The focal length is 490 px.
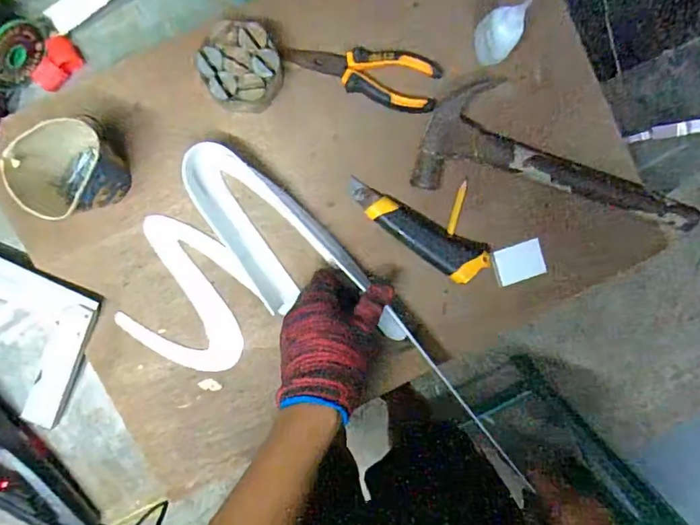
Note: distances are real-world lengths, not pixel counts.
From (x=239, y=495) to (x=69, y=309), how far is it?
10.44 inches

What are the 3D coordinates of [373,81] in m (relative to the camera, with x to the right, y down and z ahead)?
(0.023, -0.179, 0.488)

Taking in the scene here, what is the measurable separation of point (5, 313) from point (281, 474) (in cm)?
35.4

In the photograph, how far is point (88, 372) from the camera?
512 millimetres

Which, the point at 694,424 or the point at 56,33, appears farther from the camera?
the point at 694,424

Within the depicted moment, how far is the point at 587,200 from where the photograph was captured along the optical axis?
0.499m

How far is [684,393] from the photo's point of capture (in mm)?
1369

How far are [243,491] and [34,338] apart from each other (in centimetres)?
31.1

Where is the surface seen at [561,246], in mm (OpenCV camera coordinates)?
(221, -17, 514)

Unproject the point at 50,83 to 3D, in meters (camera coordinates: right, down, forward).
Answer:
(-0.294, -0.175, 0.482)

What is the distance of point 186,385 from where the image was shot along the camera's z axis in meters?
0.509

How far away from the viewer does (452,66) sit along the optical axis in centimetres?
49.5

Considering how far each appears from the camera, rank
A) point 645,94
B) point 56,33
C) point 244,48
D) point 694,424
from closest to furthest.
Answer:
1. point 244,48
2. point 56,33
3. point 645,94
4. point 694,424

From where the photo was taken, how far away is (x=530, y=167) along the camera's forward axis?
49.3cm

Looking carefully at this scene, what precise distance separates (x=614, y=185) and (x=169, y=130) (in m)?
0.449

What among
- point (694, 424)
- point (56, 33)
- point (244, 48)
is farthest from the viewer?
point (694, 424)

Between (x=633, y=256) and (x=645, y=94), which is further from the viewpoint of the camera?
(x=645, y=94)

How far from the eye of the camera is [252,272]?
1.649 ft

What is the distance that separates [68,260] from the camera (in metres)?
0.489

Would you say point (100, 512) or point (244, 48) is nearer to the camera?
point (244, 48)

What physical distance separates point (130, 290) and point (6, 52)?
0.240 meters

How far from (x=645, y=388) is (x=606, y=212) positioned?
117.4cm

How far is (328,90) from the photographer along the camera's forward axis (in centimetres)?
49.6
